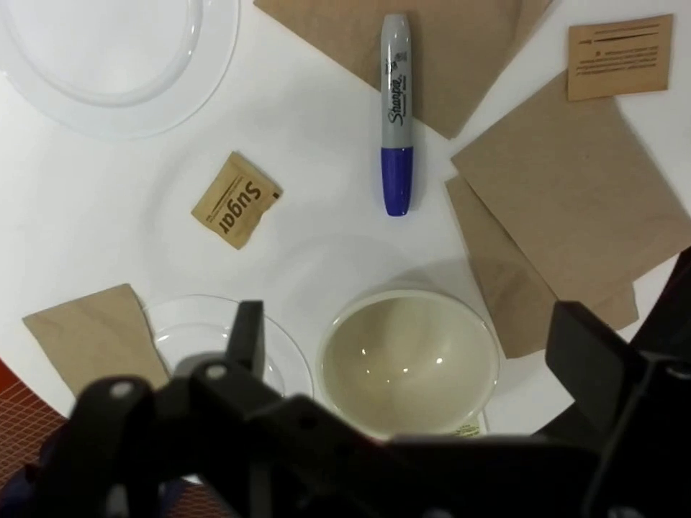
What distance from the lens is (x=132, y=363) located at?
0.454 meters

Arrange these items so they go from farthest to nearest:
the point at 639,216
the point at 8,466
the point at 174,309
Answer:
the point at 8,466 → the point at 174,309 → the point at 639,216

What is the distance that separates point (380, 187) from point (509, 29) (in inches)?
5.26

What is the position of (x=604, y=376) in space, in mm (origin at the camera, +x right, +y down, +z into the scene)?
(64, 29, 136)

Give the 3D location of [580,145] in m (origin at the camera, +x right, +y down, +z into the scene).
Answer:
(0.164, -0.079, 0.384)

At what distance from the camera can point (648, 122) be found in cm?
38.0

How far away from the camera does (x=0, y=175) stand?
0.397m

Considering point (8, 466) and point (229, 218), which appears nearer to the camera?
point (229, 218)

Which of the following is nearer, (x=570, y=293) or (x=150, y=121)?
(x=150, y=121)

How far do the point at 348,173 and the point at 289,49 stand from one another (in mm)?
96

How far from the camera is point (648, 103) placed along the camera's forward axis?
375 millimetres

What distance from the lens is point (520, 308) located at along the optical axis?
0.434m

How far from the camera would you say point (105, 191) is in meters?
0.402

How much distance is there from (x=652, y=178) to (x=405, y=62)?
0.195 m

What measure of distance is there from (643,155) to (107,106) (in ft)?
1.259

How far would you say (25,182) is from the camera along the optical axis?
400 mm

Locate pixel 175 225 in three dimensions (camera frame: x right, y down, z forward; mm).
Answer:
(-136, -27, 412)

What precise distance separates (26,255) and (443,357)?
0.357 m

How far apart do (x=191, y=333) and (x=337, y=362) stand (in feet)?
0.425

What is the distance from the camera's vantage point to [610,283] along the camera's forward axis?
0.424 metres

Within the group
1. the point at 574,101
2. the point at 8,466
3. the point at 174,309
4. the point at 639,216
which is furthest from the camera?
the point at 8,466

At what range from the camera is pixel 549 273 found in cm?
42.1

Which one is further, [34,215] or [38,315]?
[38,315]
